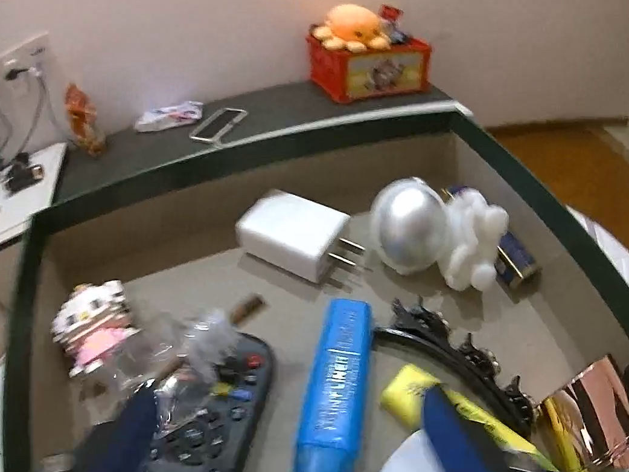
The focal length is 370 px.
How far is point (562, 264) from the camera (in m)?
0.16
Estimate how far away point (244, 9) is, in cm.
83.8
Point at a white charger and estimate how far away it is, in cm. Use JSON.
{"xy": [287, 230], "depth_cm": 19.5}
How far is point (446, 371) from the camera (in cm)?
16.5
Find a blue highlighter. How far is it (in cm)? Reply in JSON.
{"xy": [333, 407], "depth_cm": 14.5}
